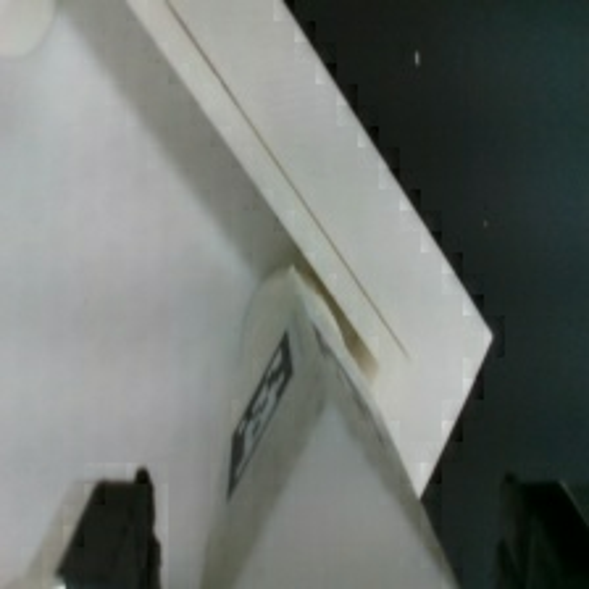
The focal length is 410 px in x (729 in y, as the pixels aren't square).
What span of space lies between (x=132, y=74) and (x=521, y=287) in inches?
5.92

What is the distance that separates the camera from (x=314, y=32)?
5.72 inches

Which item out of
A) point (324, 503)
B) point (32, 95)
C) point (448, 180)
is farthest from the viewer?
point (448, 180)

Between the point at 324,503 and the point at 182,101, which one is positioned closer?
the point at 324,503

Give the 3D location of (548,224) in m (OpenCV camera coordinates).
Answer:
(0.097, -0.014, 0.163)

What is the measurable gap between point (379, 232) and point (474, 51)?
62 mm

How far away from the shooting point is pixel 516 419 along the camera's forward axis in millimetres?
169

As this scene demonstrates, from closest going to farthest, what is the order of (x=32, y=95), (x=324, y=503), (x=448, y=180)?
(x=324, y=503) < (x=32, y=95) < (x=448, y=180)

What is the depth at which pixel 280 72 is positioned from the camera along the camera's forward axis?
11.8 centimetres

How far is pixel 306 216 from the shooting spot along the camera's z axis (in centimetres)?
12.2

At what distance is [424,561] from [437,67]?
4.56 inches

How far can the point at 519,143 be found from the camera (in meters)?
0.158

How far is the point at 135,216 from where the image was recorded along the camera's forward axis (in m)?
0.143

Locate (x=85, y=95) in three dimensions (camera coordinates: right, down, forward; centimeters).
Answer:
(-7.0, -3.6, 13.7)

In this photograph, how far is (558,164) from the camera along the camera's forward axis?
16.1 centimetres

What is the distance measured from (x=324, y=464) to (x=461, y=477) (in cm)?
12.8

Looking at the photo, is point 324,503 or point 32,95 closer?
point 324,503

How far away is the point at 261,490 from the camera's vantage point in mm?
68

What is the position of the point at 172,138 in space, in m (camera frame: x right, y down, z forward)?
(-0.043, -0.029, 0.141)

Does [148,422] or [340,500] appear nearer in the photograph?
[340,500]

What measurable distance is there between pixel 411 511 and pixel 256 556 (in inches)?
1.01

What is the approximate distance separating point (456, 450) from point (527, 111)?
0.078 meters

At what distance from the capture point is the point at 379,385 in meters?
0.130
